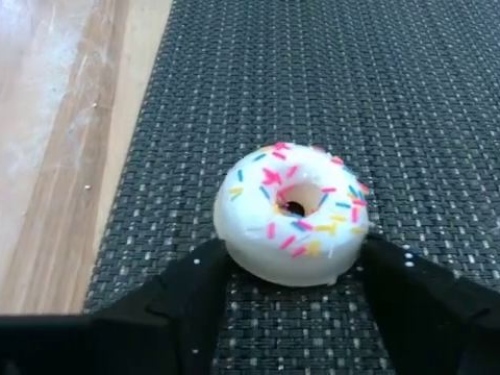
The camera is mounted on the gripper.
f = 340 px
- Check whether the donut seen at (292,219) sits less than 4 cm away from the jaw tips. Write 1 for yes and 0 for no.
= 1
